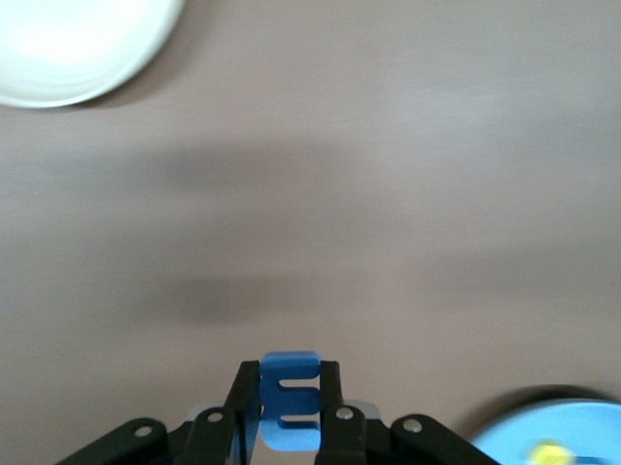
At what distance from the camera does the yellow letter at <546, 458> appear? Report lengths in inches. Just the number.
12.0
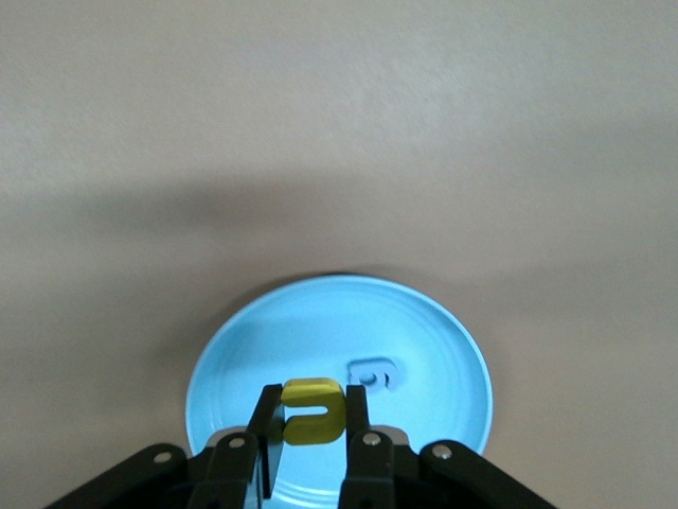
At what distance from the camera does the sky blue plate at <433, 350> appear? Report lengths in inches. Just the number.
10.8
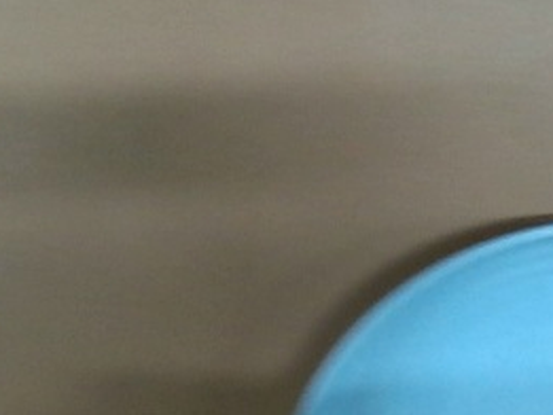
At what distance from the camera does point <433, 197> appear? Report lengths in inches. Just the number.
10.0
